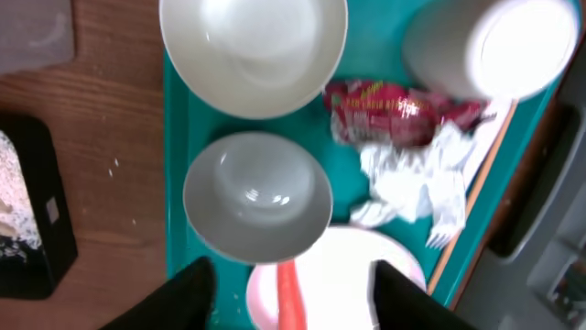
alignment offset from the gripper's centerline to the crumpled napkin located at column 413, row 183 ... 0.096 metres right; 0.045 metres down.
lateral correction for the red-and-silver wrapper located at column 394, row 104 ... 0.071 metres right.
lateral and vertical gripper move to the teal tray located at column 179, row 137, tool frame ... 0.100 metres left; 0.021 metres down.
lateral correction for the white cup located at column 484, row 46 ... 0.101 metres right.
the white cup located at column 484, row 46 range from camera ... 0.155 metres.
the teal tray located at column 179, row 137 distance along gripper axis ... 0.174 metres.
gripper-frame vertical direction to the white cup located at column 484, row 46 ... Up.
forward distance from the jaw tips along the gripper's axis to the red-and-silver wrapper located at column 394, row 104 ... 0.134 metres.
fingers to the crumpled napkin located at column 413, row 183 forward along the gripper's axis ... 0.136 metres.
